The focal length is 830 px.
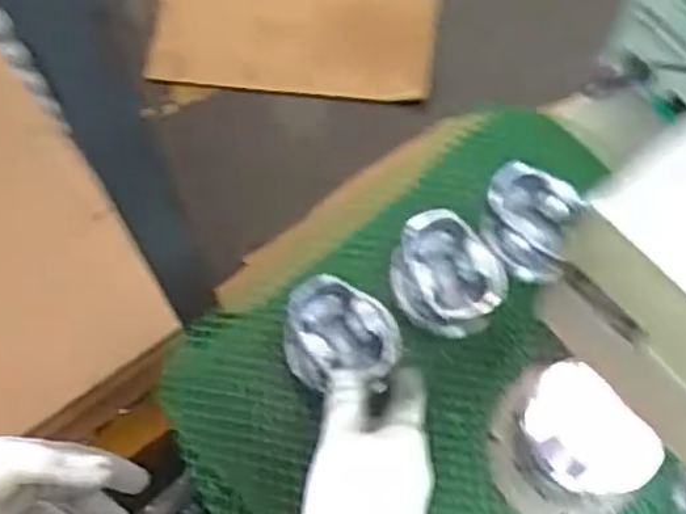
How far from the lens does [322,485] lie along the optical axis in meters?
0.508

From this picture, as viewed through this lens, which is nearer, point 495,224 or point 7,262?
point 495,224

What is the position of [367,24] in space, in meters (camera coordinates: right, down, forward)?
(0.054, -0.504, 1.794)

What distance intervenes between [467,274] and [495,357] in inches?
2.62

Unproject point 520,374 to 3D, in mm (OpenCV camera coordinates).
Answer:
(133, 88, 626)

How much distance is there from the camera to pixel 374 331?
23.47 inches

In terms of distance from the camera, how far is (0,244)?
1148 mm

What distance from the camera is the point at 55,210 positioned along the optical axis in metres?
1.125

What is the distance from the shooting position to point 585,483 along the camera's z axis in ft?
1.721

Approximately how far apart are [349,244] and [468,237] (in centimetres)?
20.2

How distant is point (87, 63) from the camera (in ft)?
1.425

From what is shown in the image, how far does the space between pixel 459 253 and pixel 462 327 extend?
5.5 centimetres

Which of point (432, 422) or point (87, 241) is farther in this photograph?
point (87, 241)

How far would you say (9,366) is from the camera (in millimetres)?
1114

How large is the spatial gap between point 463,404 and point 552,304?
0.337ft

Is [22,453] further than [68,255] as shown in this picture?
No

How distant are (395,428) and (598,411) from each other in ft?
0.428

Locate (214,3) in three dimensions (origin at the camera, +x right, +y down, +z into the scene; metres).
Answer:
(-0.282, -0.556, 1.813)

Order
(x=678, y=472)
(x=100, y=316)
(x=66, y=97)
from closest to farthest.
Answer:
(x=66, y=97) → (x=678, y=472) → (x=100, y=316)

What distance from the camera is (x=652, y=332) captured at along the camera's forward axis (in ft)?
0.845

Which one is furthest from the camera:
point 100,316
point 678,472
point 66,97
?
point 100,316

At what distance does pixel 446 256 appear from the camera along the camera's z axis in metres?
0.635

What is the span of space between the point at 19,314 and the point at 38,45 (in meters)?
0.799
